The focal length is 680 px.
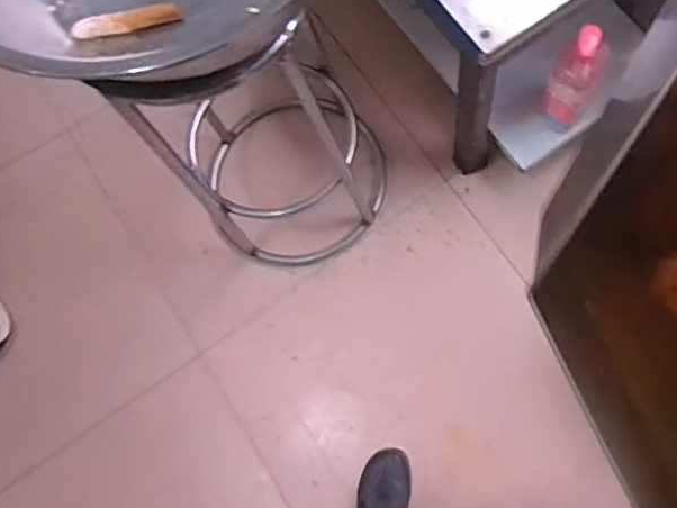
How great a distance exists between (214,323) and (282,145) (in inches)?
15.83

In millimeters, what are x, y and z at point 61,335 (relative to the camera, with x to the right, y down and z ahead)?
(-549, 151, 1548)

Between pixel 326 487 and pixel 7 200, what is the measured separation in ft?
2.965

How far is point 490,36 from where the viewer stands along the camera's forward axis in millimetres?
941

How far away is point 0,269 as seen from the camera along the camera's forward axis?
1565 mm

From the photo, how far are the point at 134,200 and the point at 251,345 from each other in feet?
1.324

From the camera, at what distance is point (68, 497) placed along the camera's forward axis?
1.538 meters

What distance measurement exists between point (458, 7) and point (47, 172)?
3.295 feet

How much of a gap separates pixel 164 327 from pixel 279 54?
2.750 ft

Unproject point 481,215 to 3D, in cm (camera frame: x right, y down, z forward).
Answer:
(30.3, -8.4, 138.0)

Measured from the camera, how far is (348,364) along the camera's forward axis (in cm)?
139.9

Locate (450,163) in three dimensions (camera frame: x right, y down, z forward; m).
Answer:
(0.248, -0.199, 1.436)

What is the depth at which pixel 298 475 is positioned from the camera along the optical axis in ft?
4.429

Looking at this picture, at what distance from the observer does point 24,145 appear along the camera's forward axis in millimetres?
1577

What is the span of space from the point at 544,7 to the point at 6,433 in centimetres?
130.2

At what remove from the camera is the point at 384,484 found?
130.1cm

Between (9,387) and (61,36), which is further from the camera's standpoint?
(9,387)

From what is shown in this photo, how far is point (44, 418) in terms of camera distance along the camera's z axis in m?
1.521

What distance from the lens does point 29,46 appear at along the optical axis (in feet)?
2.693

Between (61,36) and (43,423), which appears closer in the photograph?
(61,36)
